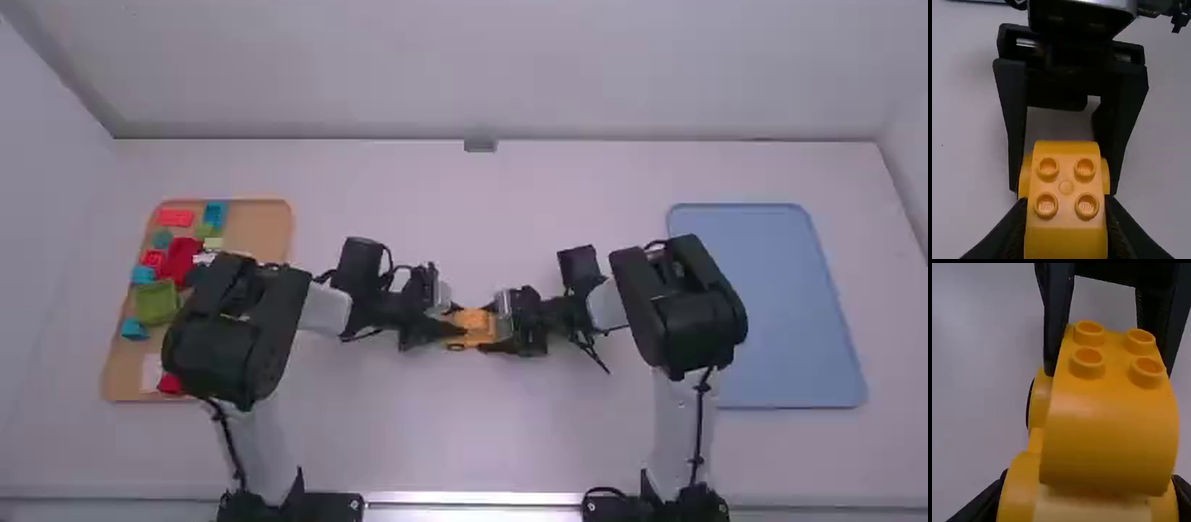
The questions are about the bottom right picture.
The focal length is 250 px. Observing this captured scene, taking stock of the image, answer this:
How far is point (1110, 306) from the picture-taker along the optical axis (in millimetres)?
220

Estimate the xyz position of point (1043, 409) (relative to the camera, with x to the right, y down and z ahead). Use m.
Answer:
(-0.006, 0.006, 0.092)

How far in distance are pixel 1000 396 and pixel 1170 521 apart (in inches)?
4.19

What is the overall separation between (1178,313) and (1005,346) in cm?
12.1

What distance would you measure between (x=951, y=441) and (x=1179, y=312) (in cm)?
11.2

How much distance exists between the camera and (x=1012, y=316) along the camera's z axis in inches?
7.90

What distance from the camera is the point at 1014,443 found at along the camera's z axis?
0.402 feet

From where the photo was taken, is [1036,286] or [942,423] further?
[1036,286]

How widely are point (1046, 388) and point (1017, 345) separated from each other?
90 millimetres

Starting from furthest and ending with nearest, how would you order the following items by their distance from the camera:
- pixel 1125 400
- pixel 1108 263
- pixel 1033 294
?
pixel 1033 294
pixel 1108 263
pixel 1125 400

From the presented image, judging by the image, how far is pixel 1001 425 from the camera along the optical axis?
0.426ft

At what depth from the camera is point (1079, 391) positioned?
0.061 m

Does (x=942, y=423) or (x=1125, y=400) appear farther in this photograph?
(x=942, y=423)

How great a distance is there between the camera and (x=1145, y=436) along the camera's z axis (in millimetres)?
55

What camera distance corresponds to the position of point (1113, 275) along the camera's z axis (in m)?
0.132

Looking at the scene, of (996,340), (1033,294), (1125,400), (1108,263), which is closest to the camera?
(1125,400)

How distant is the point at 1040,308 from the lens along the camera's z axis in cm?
21.1

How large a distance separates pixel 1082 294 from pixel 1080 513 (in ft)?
0.686

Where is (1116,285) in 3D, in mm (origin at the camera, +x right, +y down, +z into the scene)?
(56, -108, 250)

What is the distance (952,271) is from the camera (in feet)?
0.821

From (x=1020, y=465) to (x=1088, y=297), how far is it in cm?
19.3

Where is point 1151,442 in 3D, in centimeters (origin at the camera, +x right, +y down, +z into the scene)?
(2.1, 1.1, 5.5)

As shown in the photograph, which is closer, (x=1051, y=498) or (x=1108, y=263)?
(x=1051, y=498)
